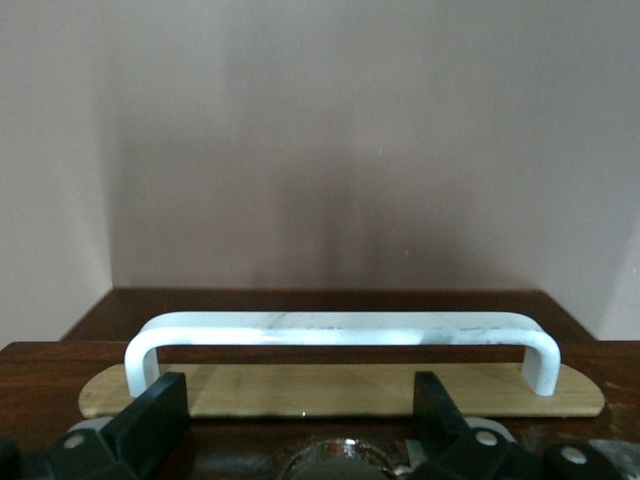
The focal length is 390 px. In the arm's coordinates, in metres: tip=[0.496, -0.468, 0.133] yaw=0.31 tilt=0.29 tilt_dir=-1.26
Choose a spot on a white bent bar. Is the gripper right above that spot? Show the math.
White bent bar: pixel (181, 327)
Spot straight below the gripper: (299, 376)
Error right in the image: about -0.042 m
Error up in the image: about 0.037 m
Image right, in the arm's axes = (cos(yaw), sin(yaw)) = (cos(0.31), sin(0.31)) = (0.952, 0.305)
Image up, in the arm's axes = (-sin(yaw), cos(yaw)) = (-0.305, 0.952)
Move = error right * image right + error up * image up = -0.042 * (0.952, 0.305) + 0.037 * (-0.305, 0.952) = (-0.051, 0.022) m
New position = tip + move = (0.496, -0.468) + (-0.051, 0.022) = (0.445, -0.446) m
Distance to move = sqrt((-0.051)^2 + 0.022^2) = 0.056 m
Lined up (within 0.02 m)? 0.056 >= 0.02, so no
